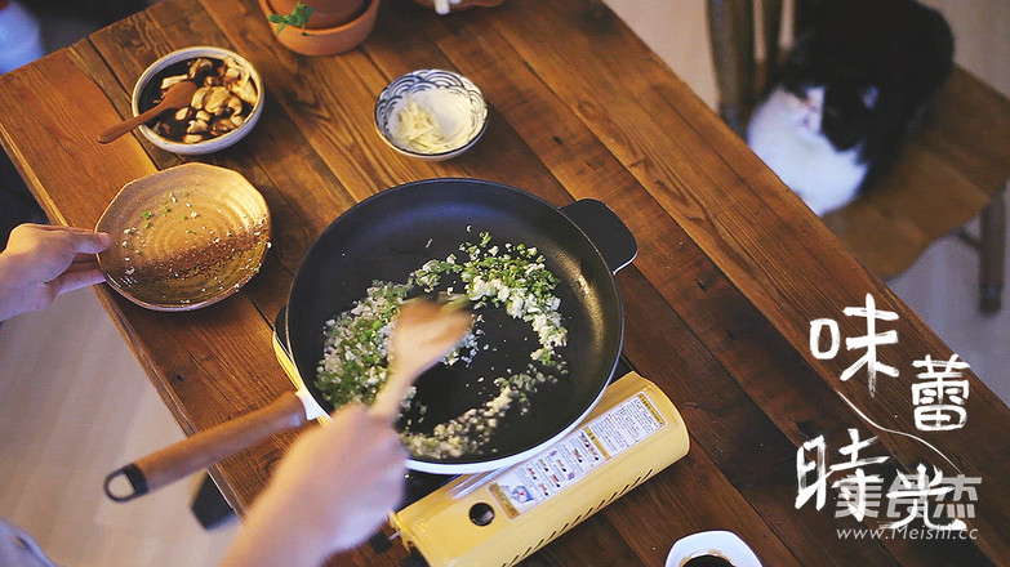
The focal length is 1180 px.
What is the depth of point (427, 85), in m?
1.171
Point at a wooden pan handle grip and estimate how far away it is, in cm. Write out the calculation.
Pixel: (208, 449)
Endpoints: (107, 492), (301, 405)
Apparent size = √((301 − 107)² + (492 − 405)²) = 213 px
Physical size ≈ 16.2 cm
Distance from the camera = focal length × physical size ÷ apparent size = 1180 × 16.2 ÷ 213 = 89.7 cm
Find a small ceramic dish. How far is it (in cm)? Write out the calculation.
Pixel: (185, 237)
Endpoints: (99, 264), (267, 210)
Apparent size = √((267 − 99)² + (264 − 210)²) = 176 px
Physical size ≈ 16.4 cm
Distance from the camera = focal length × physical size ÷ apparent size = 1180 × 16.4 ÷ 176 = 110.0 cm
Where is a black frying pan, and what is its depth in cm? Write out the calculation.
Pixel: (441, 388)
Endpoints: (105, 485), (635, 245)
Apparent size = √((635 − 105)² + (485 − 245)²) = 582 px
Physical size ≈ 51.0 cm
Distance from the camera = focal length × physical size ÷ apparent size = 1180 × 51.0 ÷ 582 = 103.4 cm
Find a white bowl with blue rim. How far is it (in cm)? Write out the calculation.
Pixel: (431, 114)
Endpoints: (376, 115), (486, 114)
Apparent size = √((486 − 376)² + (115 − 114)²) = 110 px
Physical size ≈ 11.0 cm
Distance from the camera = focal length × physical size ÷ apparent size = 1180 × 11.0 ÷ 110 = 118.0 cm
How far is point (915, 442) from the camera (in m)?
1.030
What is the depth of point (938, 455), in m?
1.026
